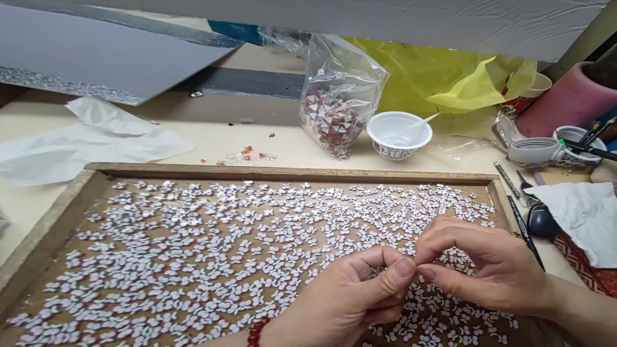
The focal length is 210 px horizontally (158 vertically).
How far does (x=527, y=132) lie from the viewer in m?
0.28

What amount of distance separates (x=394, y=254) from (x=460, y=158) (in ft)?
0.78

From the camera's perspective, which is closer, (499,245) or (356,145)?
(499,245)

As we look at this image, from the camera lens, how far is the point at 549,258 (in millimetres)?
156

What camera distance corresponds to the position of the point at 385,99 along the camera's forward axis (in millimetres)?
338

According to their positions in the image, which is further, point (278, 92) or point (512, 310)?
point (278, 92)

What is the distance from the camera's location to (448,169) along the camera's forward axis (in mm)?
270

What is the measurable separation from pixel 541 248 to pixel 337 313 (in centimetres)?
27.0

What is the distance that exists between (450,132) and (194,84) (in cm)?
41.9

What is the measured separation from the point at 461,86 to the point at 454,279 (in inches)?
10.14

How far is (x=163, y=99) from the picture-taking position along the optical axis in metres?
0.43

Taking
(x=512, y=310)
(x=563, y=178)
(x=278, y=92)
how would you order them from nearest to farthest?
(x=512, y=310)
(x=563, y=178)
(x=278, y=92)

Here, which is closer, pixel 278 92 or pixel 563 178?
pixel 563 178

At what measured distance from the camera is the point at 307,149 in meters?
0.34

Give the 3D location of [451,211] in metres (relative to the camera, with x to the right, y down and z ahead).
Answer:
(0.173, 0.062, 0.223)

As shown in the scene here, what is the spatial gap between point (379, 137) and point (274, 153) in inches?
5.81

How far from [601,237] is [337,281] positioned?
32.3 centimetres

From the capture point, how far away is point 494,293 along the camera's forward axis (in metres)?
0.09

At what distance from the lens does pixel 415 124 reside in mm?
272

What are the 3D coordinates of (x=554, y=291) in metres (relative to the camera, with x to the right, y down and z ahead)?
(0.161, 0.107, 0.083)

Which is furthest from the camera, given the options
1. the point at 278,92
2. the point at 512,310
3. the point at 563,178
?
the point at 278,92

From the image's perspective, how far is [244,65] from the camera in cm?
48.4

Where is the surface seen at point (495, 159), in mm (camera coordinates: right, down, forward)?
(285, -39, 264)
